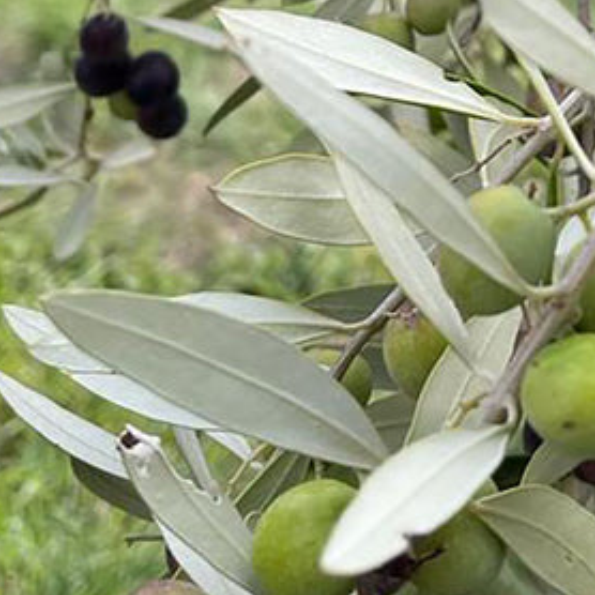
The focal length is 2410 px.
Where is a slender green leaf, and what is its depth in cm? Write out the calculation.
Position in the image: (221, 371)
Endpoints: (50, 298), (384, 452)
Apparent size = sqrt((384 - 50)**2 + (452 - 298)**2) = 368 px
Physical size ~ 5.3 cm
Distance from the camera = focal length * physical size / apparent size = 2410 * 5.3 / 368 = 34.7 cm
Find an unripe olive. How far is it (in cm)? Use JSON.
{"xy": [593, 397], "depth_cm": 32.4}
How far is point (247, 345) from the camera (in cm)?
35.1
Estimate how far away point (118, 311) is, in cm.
34.4
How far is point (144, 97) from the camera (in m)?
0.709
